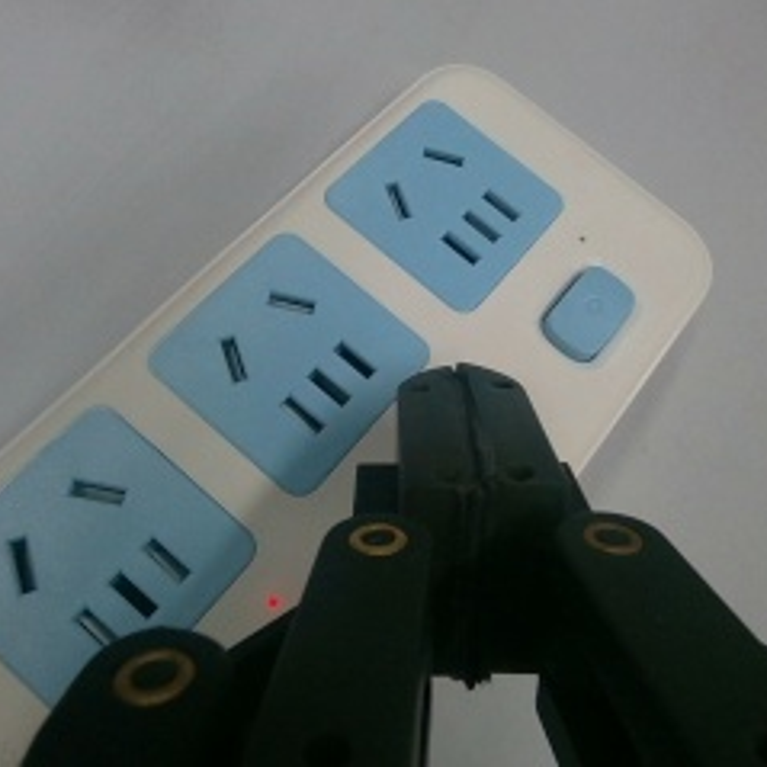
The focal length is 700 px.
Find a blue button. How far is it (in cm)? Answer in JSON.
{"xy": [592, 309], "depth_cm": 12.5}
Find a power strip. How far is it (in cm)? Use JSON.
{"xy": [470, 245], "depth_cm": 12.7}
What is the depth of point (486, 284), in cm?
12.5
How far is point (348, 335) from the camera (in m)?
0.118
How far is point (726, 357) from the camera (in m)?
0.162
